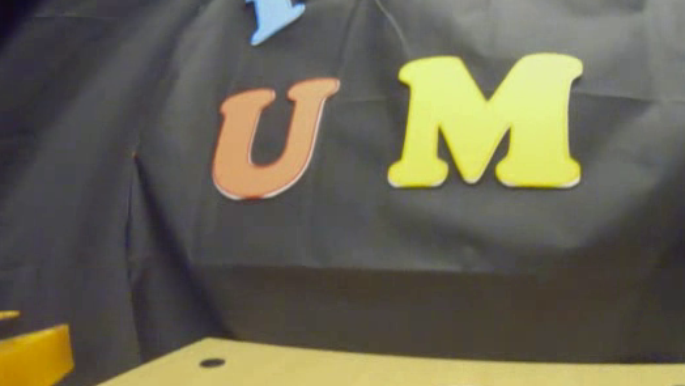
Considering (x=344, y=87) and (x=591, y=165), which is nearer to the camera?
(x=591, y=165)

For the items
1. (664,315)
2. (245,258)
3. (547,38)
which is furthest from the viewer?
(245,258)

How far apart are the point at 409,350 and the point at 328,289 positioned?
20.2cm

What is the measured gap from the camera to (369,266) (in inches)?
29.90

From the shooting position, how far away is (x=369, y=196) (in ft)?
2.62

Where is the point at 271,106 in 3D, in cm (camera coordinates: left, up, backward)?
(18.4, 23.1, -96.4)

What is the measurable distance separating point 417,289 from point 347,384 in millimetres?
232

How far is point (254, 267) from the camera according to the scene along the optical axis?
2.853ft

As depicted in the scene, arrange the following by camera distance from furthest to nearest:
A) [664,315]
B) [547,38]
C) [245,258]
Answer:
[245,258]
[547,38]
[664,315]

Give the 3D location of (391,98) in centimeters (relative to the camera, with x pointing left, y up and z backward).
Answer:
(-8.2, 21.5, -83.7)

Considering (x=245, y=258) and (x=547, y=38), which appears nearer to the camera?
(x=547, y=38)

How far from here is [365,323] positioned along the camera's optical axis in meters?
0.75

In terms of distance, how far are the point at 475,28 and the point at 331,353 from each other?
30.96 inches

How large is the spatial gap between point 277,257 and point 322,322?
17.4 cm

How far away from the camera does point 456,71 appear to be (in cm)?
79.2

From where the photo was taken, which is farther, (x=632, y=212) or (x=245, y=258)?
(x=245, y=258)

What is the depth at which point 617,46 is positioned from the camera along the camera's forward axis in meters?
0.67

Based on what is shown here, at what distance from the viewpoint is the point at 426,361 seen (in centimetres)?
66.3

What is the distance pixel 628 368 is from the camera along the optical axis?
0.51 m

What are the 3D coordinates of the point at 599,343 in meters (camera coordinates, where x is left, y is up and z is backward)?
(-0.431, -0.286, -0.569)

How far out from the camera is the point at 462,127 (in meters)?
0.76

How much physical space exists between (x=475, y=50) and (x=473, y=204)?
14.54 inches

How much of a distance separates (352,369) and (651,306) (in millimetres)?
539
